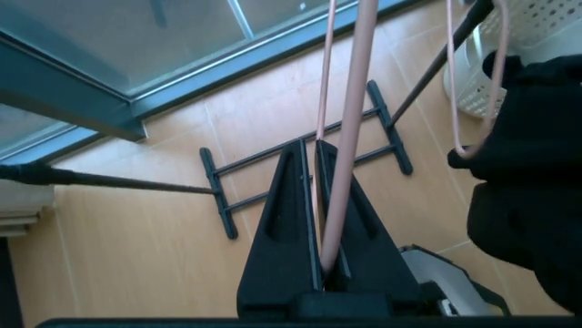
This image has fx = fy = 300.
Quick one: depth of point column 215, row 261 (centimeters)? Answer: The depth is 118.2 cm.
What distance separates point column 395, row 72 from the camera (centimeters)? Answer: 118.6 cm or so.
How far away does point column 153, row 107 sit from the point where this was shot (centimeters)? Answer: 126.6 cm, roughly.
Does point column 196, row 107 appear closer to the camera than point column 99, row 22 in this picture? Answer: Nope.
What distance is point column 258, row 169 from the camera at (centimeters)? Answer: Roughly 121.3 cm.
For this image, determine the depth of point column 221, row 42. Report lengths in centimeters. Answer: Point column 221, row 42 sits about 115.6 cm away.
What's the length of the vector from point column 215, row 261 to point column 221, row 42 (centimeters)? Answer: Around 87.0 cm, point to point.
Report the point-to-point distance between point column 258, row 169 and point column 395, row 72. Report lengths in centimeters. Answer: roughly 67.2 cm
